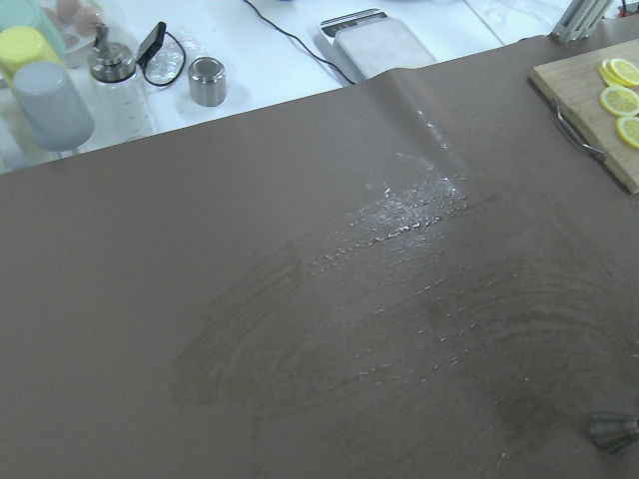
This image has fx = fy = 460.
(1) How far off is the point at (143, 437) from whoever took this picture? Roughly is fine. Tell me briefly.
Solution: The depth of the point at (143, 437) is 409 millimetres.
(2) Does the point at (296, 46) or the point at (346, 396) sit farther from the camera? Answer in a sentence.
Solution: Seen from the camera, of the point at (296, 46) and the point at (346, 396) the further one is the point at (296, 46).
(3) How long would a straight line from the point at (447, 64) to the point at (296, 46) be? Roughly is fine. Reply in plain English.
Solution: Straight-line distance, the point at (447, 64) to the point at (296, 46): 282 millimetres.
